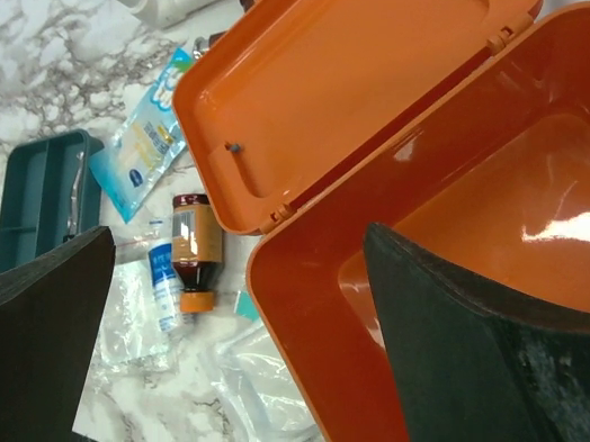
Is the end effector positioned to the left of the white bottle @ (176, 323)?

No.

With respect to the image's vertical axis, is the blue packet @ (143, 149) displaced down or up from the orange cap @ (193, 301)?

Up.

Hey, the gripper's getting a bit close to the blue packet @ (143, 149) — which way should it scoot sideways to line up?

Left.

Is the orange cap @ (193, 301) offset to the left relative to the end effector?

Yes.

